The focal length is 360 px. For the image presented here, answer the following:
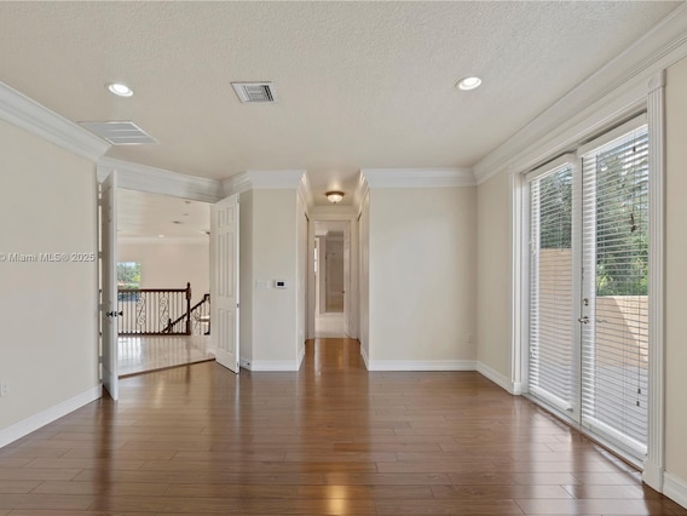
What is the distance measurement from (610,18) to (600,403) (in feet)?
9.02

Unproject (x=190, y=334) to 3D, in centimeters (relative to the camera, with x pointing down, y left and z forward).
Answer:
(169, 338, 784)

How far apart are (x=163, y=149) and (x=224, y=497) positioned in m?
3.53

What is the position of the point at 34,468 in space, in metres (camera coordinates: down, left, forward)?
(1.47, 2.17, 2.45)

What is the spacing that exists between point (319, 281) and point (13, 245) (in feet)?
27.8

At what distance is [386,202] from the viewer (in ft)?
16.8

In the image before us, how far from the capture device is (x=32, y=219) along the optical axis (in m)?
3.03

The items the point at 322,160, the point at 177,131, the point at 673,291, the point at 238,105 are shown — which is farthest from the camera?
the point at 322,160

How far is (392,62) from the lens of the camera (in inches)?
95.0

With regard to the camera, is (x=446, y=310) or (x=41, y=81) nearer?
(x=41, y=81)

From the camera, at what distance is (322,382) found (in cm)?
454

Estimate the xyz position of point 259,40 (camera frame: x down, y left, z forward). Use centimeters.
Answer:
(-129, 50, 214)

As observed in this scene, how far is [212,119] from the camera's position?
3.24m

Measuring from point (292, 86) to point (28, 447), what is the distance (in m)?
3.45

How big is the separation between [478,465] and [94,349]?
3920mm

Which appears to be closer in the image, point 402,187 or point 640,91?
point 640,91

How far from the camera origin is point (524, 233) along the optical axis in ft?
13.5

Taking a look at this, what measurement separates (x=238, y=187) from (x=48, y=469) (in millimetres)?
3840

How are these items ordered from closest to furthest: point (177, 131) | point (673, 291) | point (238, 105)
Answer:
point (673, 291), point (238, 105), point (177, 131)

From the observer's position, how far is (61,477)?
235 centimetres

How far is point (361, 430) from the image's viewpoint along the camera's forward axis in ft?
10.3

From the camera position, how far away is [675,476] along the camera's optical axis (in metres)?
2.22

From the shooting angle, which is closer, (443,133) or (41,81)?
(41,81)
